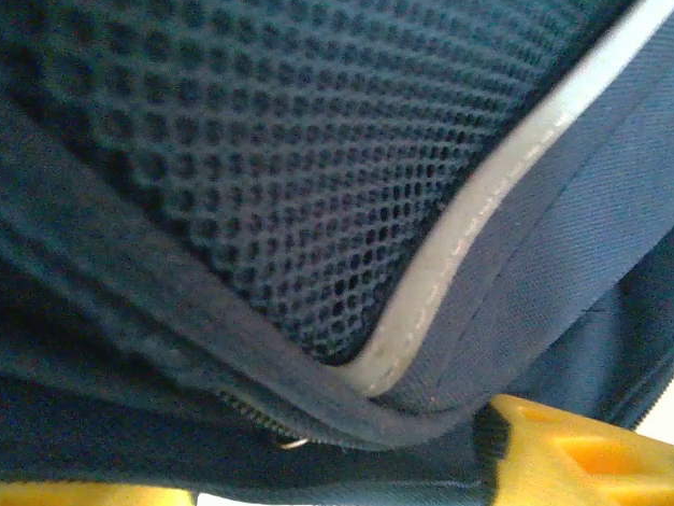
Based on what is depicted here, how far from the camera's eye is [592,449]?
0.071 m

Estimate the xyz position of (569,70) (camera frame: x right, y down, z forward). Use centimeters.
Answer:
(4.0, -3.2, 7.4)

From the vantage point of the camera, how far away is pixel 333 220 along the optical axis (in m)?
0.061

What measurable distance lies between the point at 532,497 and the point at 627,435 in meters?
0.020

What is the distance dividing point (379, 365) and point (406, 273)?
0.015m

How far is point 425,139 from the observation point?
0.067m

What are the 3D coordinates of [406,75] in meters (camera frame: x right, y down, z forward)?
(0.010, -0.025, 0.061)

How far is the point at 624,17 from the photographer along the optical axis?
0.240 ft

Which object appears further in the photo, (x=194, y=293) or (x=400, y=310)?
(x=400, y=310)

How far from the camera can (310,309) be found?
61 millimetres

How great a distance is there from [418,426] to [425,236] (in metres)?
0.031

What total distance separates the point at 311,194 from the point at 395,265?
0.020m

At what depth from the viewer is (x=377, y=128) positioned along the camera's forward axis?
0.062 metres

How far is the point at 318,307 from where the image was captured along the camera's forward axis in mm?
62

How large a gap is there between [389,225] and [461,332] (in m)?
0.024

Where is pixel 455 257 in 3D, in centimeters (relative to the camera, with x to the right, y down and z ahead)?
(2.0, 0.1, 7.1)

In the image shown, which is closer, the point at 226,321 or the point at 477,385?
the point at 226,321

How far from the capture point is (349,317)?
0.066 metres

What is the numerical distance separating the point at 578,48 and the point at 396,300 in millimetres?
54

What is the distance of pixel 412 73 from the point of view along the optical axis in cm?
6.1
